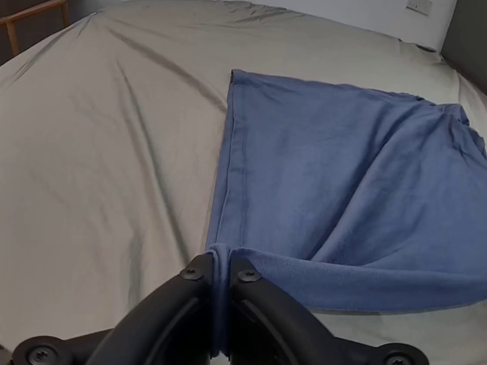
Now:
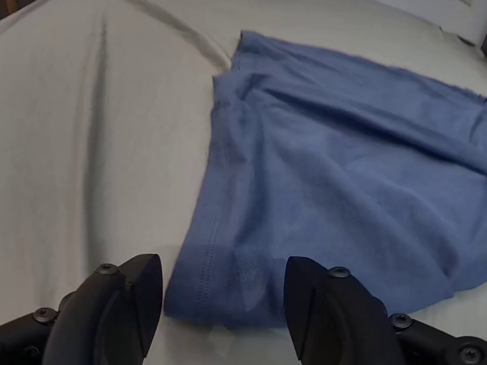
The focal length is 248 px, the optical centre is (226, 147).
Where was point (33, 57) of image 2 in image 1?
[72, 98]
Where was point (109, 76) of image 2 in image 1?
[144, 113]
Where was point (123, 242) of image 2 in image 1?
[182, 204]
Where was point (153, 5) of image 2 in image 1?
[155, 51]
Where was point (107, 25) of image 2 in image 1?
[125, 71]
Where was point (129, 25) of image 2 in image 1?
[143, 71]
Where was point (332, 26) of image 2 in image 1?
[296, 59]
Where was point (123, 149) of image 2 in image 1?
[169, 159]
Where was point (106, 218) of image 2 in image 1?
[169, 194]
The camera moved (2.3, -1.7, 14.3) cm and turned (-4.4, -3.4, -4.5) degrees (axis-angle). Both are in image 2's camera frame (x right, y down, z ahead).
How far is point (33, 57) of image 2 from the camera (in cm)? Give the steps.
Match in image 1: (72, 98)
Lens distortion: too large to triangulate
Estimated depth ≈ 27.9 cm
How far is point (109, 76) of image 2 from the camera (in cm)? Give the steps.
Match in image 1: (144, 113)
Lens distortion: too large to triangulate
Estimated depth ≈ 24.5 cm
